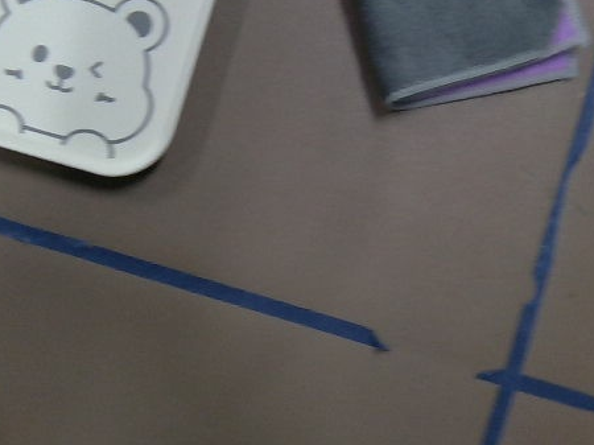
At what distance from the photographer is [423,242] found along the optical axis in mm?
365

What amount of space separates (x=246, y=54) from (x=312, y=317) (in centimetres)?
16.1

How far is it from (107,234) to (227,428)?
0.435ft

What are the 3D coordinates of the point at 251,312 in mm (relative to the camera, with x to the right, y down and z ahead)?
(-27, 53, 355)

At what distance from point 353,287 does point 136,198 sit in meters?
0.138

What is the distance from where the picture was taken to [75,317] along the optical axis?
1.140 ft

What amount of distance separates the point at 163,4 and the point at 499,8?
199mm

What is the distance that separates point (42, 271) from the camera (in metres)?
0.348

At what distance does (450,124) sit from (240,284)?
157 mm

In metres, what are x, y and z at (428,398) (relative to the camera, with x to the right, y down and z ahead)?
(0.076, 0.102, 0.358)

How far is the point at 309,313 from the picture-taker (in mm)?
357

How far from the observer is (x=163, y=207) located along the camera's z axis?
0.356 metres

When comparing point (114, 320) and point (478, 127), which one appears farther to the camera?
point (478, 127)

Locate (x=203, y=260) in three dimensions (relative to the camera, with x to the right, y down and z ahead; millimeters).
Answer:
(-55, 22, 355)

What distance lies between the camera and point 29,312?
13.62 inches

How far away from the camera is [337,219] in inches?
14.28

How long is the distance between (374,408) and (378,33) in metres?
0.218

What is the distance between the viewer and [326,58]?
1.214 feet

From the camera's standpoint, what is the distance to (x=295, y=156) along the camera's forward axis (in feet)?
1.194
